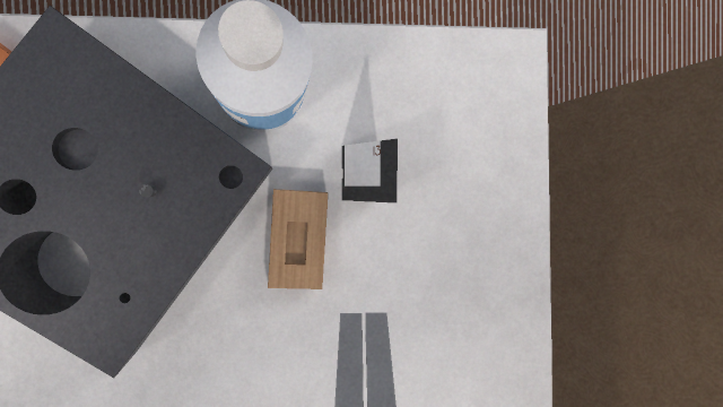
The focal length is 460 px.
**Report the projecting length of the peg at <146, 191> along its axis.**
roughly 0.4 inches

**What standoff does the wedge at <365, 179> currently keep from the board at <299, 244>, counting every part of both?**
roughly 0.5 inches

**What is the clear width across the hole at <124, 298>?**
roughly 0.3 inches

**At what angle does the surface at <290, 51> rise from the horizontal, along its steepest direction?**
roughly 54 degrees

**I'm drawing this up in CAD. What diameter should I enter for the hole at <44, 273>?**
roughly 2.1 inches

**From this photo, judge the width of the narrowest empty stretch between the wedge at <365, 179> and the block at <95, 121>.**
roughly 2.1 inches

